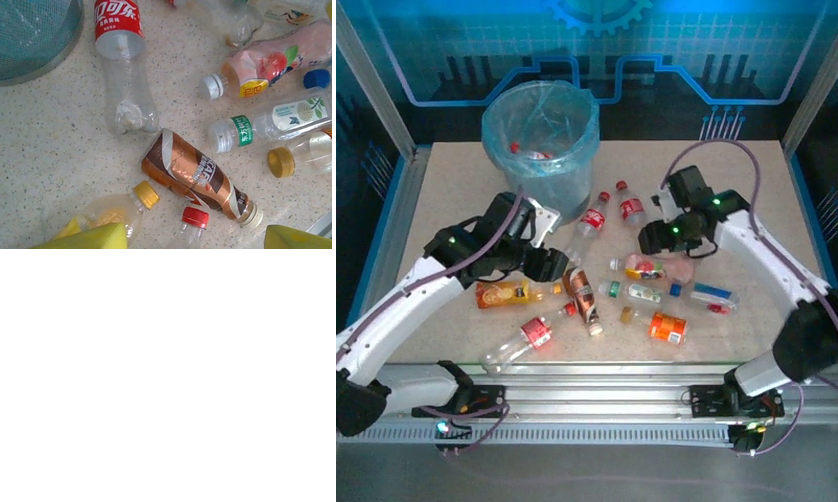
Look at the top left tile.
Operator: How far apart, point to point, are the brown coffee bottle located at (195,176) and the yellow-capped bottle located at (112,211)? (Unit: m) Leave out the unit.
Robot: 0.102
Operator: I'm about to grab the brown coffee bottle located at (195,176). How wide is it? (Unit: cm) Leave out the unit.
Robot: 4.9
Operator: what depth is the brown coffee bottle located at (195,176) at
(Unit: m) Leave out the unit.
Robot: 0.264
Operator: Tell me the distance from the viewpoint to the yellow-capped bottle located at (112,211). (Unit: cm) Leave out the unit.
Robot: 27.1
